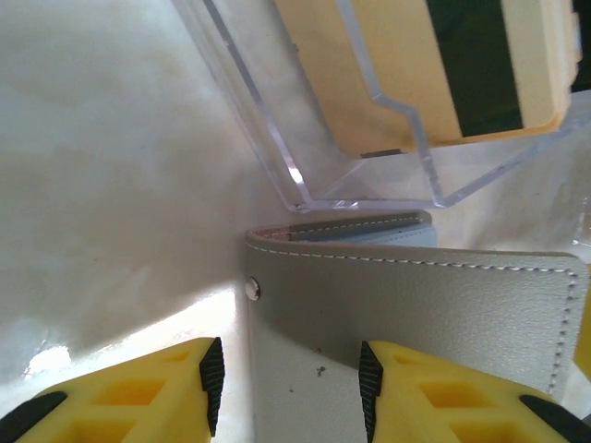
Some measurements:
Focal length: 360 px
1. How far do I shift left or right to line up with the grey card holder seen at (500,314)?
Right: 4.5 cm.
